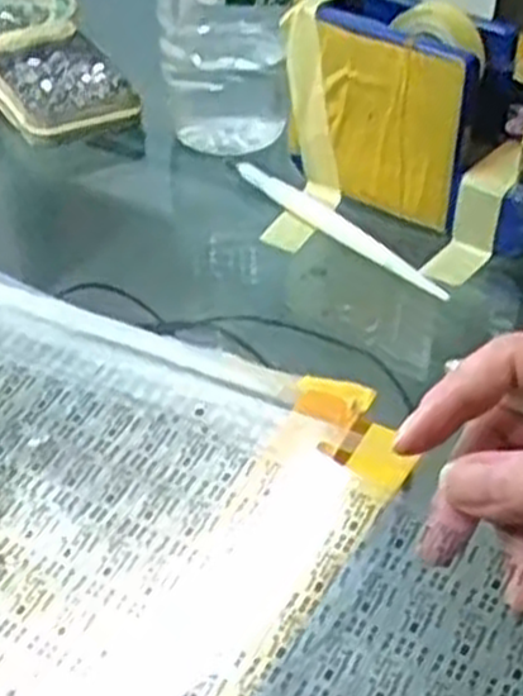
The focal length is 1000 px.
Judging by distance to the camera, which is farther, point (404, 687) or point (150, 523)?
point (150, 523)

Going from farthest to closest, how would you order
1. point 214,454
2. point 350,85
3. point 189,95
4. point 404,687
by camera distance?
point 189,95 > point 350,85 > point 214,454 > point 404,687

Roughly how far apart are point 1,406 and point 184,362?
0.227ft

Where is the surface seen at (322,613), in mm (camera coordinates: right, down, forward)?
(17, 74, 273)

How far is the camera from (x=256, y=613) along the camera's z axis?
276 mm

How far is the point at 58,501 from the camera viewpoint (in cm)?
31.5

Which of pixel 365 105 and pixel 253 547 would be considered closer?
pixel 253 547

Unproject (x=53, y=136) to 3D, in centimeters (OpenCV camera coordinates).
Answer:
(-10.5, -10.7, 52.4)

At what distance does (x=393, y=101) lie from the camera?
43.7 cm

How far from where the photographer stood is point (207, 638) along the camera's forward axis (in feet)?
0.896

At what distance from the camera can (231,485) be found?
308mm

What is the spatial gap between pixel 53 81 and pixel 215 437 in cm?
31.0

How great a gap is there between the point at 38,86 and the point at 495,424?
0.363 metres

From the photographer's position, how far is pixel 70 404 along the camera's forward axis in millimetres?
344

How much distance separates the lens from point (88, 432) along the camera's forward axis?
33.4cm

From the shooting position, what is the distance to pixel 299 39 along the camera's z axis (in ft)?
1.494

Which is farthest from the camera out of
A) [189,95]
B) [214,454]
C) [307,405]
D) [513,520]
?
[189,95]

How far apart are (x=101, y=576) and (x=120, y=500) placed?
0.027 meters

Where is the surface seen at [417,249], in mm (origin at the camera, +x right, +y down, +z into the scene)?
(72, -45, 464)

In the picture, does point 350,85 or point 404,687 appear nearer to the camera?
point 404,687

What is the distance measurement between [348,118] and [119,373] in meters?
0.168

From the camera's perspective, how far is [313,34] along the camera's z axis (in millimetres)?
449

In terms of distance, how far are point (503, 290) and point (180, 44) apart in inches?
7.66
